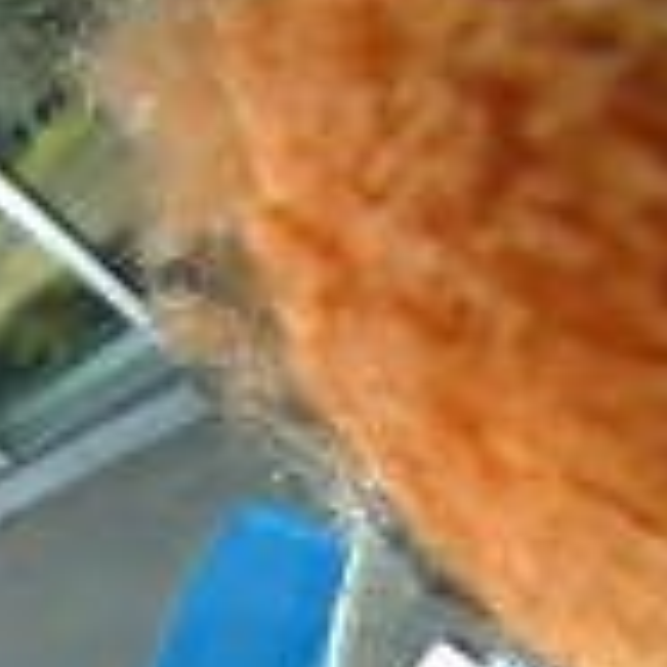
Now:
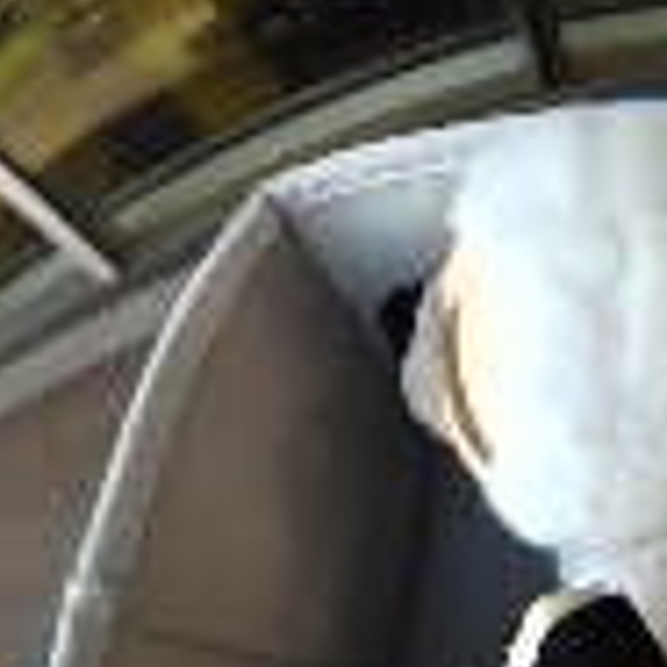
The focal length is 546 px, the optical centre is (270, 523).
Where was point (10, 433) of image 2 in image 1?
[82, 495]
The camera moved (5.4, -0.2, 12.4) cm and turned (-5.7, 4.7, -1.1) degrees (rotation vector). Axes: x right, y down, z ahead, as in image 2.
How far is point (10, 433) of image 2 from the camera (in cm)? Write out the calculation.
In image 1: (82, 495)
Lens distortion: too large to triangulate
Estimated depth ≈ 194.6 cm
